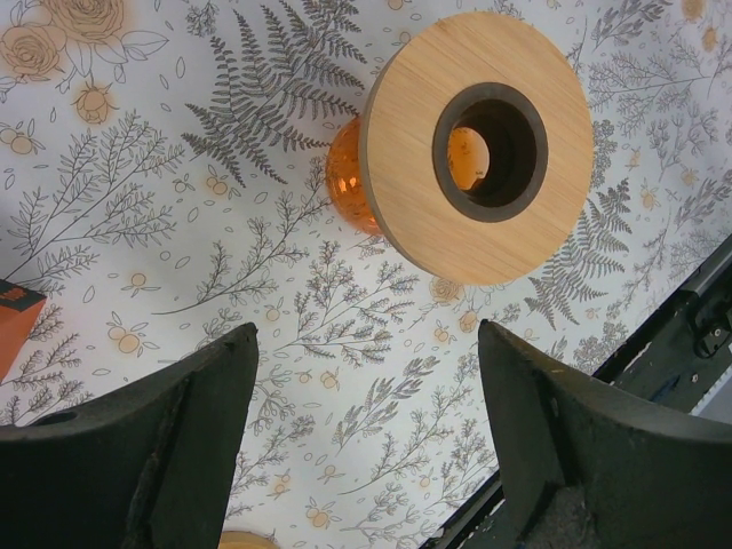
Estimate the left/right move needed to align the gripper with the orange box at pixel x=21, y=303. (Unit: centimetres) Don't use digits.
Nineteen centimetres left.

Question for the scene: gripper goes 3 centimetres ahead in its facing direction — is the orange box at pixel x=21, y=303 still beyond it?
Yes.

